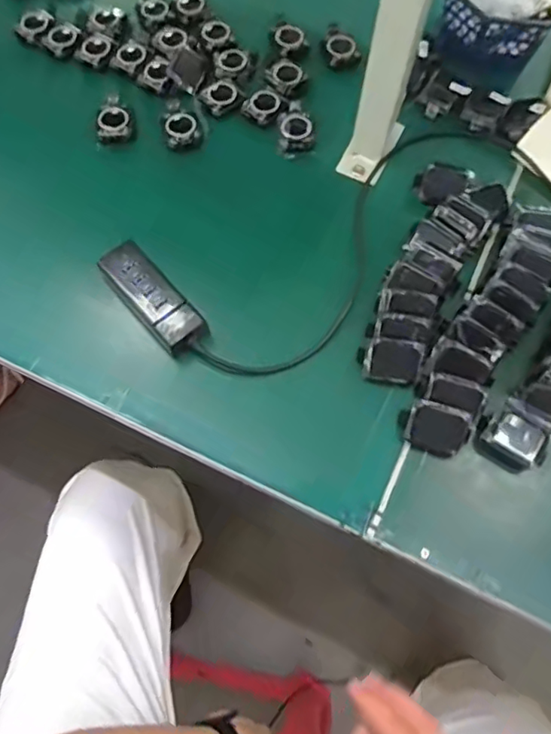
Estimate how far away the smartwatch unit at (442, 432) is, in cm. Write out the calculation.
Endpoints: (407, 418), (467, 440)
True size ≈ 5.0 cm
Size in the image = √((467 - 407)² + (440 - 418)²) = 64 px
Focal length ≈ 560 px
Depth = focal length × true size / size in the image = 560 × 5.0 / 64 = 43.8 cm
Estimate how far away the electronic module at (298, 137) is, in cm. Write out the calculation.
Endpoints: (294, 111), (294, 157)
True size ≈ 4.5 cm
Size in the image = 157 - 111 = 46 px
Depth = focal length × true size / size in the image = 560 × 4.5 / 46 = 54.8 cm
